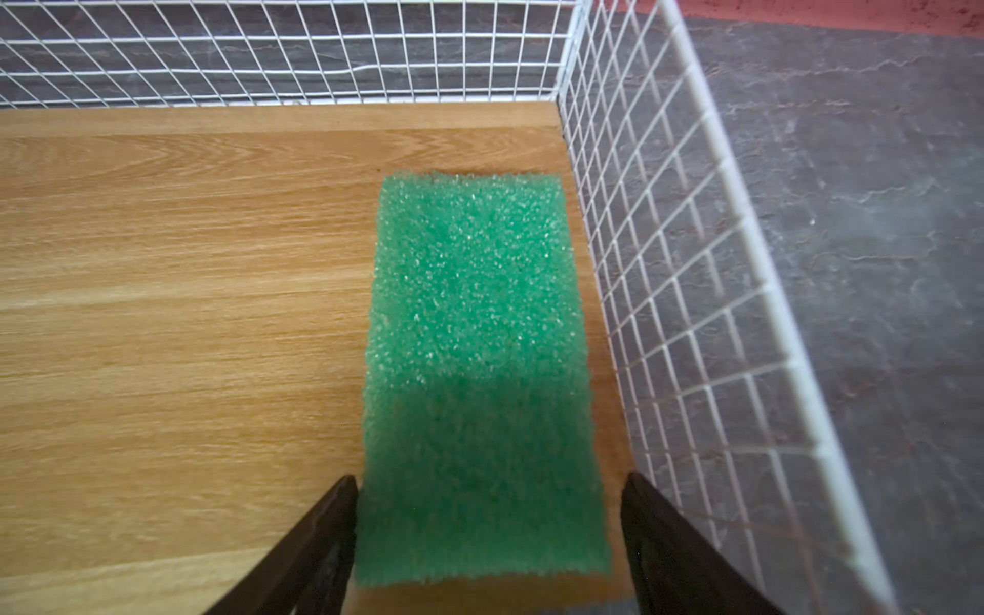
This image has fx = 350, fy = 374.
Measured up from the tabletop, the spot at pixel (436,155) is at 0 centimeters.
